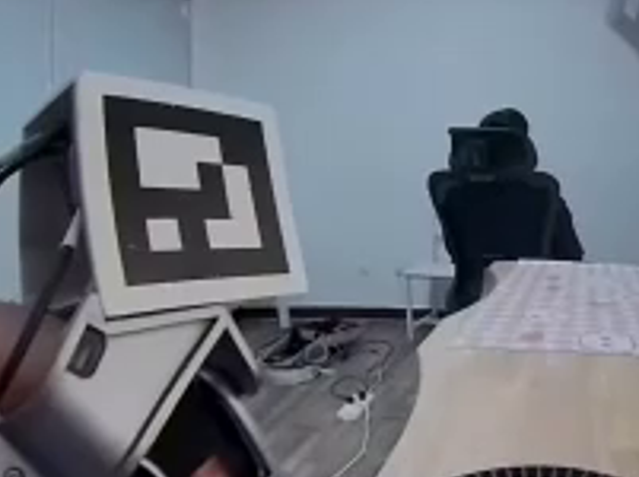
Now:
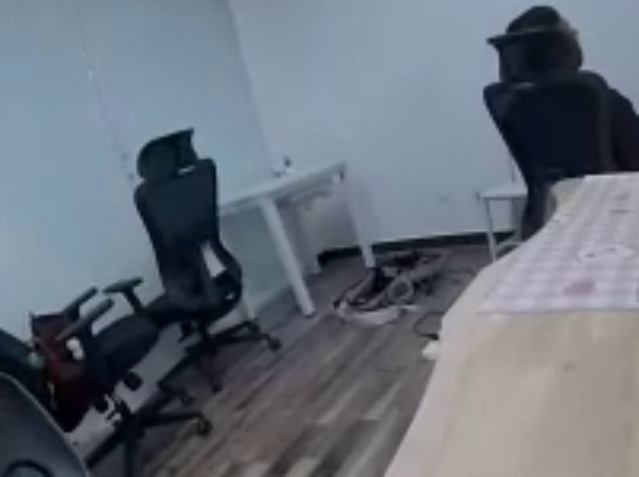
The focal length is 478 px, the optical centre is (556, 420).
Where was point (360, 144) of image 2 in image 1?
[294, 207]
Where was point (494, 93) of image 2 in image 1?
[439, 180]
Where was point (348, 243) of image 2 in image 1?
[265, 303]
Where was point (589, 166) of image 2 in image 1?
[526, 252]
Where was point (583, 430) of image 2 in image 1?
[555, 419]
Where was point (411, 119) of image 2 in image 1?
[347, 191]
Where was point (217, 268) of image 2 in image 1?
hidden
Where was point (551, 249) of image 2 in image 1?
[500, 310]
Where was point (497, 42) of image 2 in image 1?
[459, 134]
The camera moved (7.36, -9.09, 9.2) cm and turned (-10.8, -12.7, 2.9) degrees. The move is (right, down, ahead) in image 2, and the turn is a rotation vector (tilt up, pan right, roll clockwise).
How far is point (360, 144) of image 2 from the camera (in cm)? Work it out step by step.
Same point in image 1: (294, 207)
Lens distortion: too large to triangulate
Depth ≈ 291.9 cm
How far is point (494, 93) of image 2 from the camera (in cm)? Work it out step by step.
Same point in image 1: (439, 180)
Lens distortion: too large to triangulate
Depth ≈ 153.6 cm
